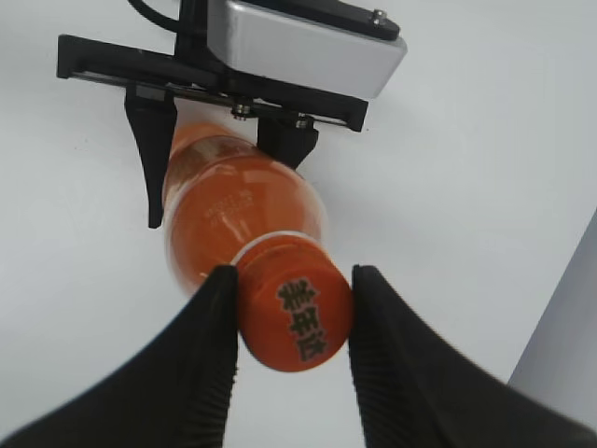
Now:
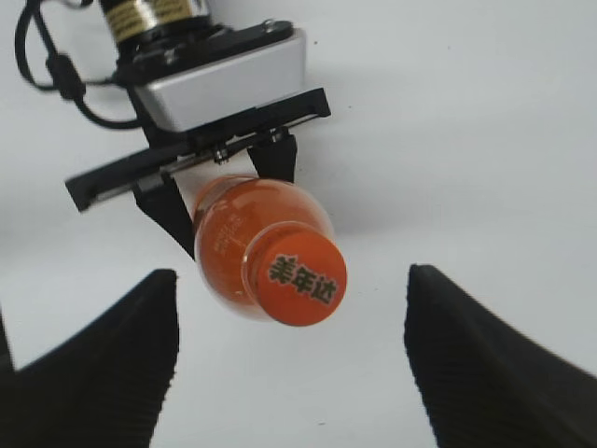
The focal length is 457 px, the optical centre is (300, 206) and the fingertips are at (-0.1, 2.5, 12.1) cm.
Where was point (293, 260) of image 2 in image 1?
[312, 294]
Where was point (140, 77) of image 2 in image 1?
out of view
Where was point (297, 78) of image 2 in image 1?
[373, 86]
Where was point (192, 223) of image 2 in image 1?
[170, 158]
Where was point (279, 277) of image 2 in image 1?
[286, 300]
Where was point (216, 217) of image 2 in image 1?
[220, 181]
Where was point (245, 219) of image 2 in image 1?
[256, 203]
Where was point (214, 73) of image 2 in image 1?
[302, 30]
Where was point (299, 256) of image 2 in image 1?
[320, 295]
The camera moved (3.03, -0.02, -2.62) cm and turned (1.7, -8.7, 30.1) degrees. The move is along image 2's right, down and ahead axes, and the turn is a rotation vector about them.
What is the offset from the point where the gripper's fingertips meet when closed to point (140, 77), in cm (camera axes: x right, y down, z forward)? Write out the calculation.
In image 1: out of view, so can't triangulate
Depth ≈ 18.4 cm
Right of the camera = (x - centre x) * depth / focal length = (140 - 300) * 18.4 / 457 = -6.4 cm
Down from the camera = (y - centre y) * depth / focal length = (77 - 206) * 18.4 / 457 = -5.2 cm
Offset = (right, down, depth) - fingertips = (-6.4, -5.2, 18.4) - (-0.1, 2.5, 12.1) = (-6.3, -7.7, 6.3) cm
Would closing now pinch that exact spot? no
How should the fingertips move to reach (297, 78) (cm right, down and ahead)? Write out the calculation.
In image 1: (373, 86)
Lens distortion: small
Without the rotation = (373, 86) rotated by (-1.7, 8.7, -30.1) degrees = (373, 58)
Disparity in x = 373 - 297 = 76 px
Pixels from centre = 373 - 300 = 73 px
Depth = (focal length * move right - pixels from centre * move ahead) / disparity = (457 * 3.03 - 73 * (-2.62)) / 76 = (1384.71 - (-191.26)) / 76 = 1575.97 / 76 = 20.7 cm
Right of the camera = (x - centre x) * depth / focal length = (297 - 300) * 20.7 / 457 = -0.1 cm
Down from the camera = (y - centre y) * depth / focal length = (78 - 206) * 20.7 / 457 = -5.8 cm
Offset = (right, down, depth) - fingertips = (-0.1, -5.8, 20.7) - (-0.1, 2.5, 12.1) = (0.0, -8.3, 8.6) cm
Would closing now pinch that exact spot? no
